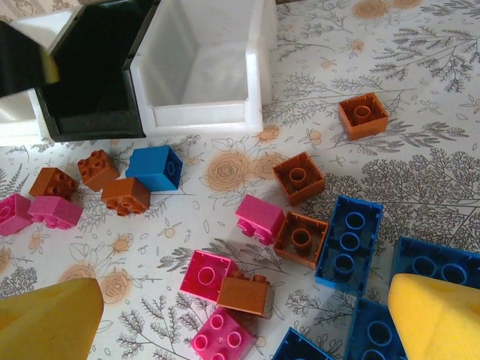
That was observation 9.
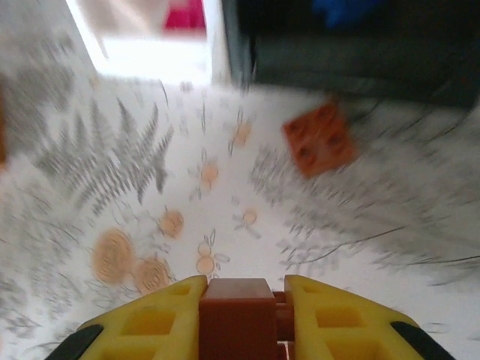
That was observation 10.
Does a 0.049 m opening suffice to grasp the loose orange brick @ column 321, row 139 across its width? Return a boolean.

True

